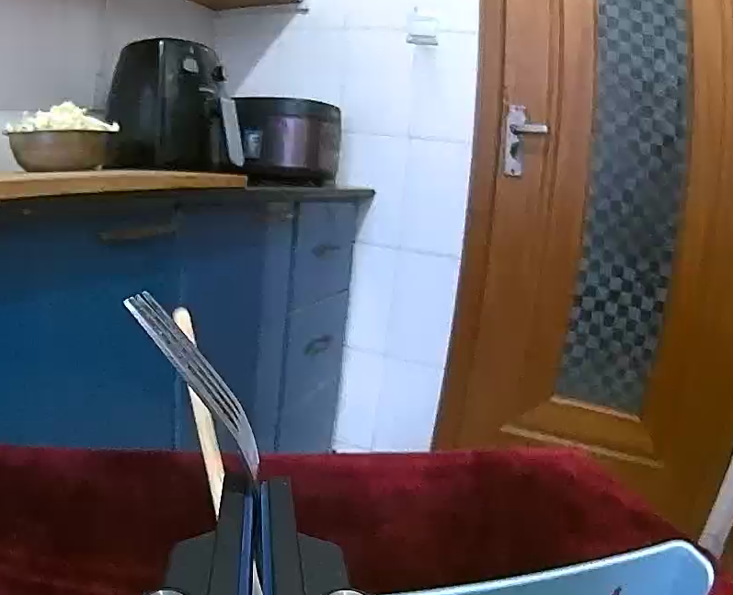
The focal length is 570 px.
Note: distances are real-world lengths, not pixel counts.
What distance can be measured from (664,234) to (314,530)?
4.177ft

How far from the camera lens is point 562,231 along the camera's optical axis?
1377mm

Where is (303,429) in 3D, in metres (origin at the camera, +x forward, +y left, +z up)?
(1.420, 0.156, -0.336)

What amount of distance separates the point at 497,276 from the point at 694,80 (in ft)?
2.480

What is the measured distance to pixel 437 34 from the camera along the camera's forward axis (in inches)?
54.35

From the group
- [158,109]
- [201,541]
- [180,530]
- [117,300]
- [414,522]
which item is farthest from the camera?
[158,109]

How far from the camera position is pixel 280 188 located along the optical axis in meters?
1.015

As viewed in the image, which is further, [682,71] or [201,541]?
[682,71]

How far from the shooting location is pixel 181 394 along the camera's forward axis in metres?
0.869

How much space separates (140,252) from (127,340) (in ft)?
0.403

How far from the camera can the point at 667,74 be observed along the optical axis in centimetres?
122.2

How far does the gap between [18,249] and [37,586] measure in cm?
39.9

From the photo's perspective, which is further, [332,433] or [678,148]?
[332,433]

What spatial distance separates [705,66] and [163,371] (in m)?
1.427

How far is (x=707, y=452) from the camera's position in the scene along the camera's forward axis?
51.40 inches

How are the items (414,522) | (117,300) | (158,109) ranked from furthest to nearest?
1. (158,109)
2. (117,300)
3. (414,522)

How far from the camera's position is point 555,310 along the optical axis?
1.412 m

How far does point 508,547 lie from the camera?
0.358m

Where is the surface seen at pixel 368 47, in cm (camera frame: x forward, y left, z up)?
(144.2, -2.7, 67.7)

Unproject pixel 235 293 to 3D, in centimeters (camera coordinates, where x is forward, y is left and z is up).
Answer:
(98.7, 23.0, 0.7)

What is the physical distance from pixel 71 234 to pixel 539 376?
1206 mm

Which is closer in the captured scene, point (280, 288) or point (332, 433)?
point (280, 288)

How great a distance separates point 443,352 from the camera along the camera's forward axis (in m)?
1.529
